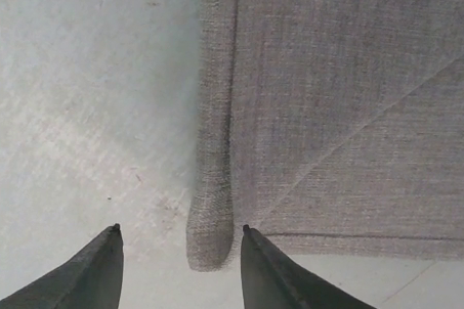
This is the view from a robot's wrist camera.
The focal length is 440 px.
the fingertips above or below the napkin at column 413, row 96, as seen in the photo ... Below
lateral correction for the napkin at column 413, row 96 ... Right
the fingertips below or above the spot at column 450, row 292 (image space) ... Above
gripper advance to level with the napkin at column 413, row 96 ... 5.4 centimetres
